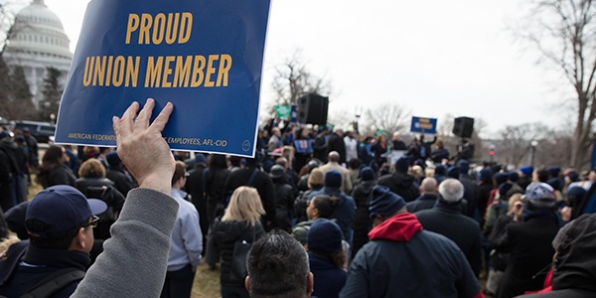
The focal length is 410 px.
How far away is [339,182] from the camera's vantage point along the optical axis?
17.5ft

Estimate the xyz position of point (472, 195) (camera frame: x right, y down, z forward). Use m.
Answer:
(3.12, 0.83, 7.25)

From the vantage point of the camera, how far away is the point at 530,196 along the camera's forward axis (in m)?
4.12

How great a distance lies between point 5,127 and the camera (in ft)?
38.6

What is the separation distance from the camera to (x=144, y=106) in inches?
60.6

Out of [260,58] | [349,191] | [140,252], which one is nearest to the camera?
[140,252]

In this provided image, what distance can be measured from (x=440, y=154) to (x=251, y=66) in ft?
40.0

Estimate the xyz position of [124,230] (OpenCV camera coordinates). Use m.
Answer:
(-0.47, 0.22, 1.11)

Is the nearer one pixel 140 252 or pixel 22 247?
pixel 140 252

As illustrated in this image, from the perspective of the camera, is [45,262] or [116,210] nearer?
[45,262]

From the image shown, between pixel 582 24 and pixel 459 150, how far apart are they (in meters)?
14.0

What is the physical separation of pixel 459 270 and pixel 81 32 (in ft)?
9.25

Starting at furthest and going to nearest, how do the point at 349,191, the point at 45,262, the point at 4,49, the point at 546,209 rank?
1. the point at 4,49
2. the point at 349,191
3. the point at 546,209
4. the point at 45,262

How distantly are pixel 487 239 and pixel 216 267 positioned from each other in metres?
4.66

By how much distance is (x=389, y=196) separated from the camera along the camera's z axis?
10.6 ft

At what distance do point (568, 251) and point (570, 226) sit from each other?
151mm

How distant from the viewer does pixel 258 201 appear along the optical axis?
14.8ft

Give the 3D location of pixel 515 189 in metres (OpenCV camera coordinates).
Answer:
(3.42, 0.63, 6.39)

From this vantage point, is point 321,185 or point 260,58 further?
point 321,185

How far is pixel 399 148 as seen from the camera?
50.3 feet

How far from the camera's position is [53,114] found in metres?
48.1

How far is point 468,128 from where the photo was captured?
13.6 metres

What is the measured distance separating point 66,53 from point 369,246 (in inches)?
2947
